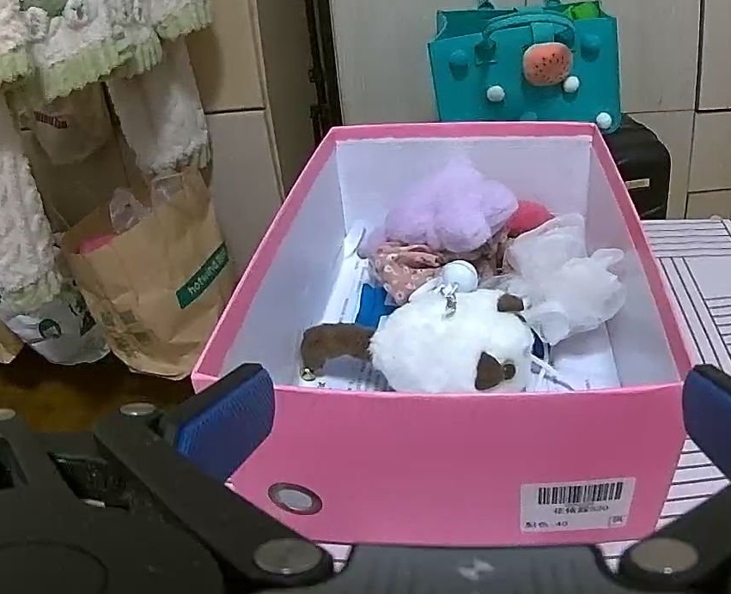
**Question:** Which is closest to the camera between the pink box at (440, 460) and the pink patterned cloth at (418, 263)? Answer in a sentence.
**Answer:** In the depth comparison of the pink box at (440, 460) and the pink patterned cloth at (418, 263), the closer one is the pink box.

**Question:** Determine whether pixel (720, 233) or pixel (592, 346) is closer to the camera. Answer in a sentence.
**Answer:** Of pixel (720, 233) and pixel (592, 346), nearest the camera position is pixel (592, 346).

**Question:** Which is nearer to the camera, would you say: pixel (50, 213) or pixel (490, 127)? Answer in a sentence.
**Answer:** Pixel (50, 213) and pixel (490, 127) differ in depth, and the closer of them is pixel (490, 127).

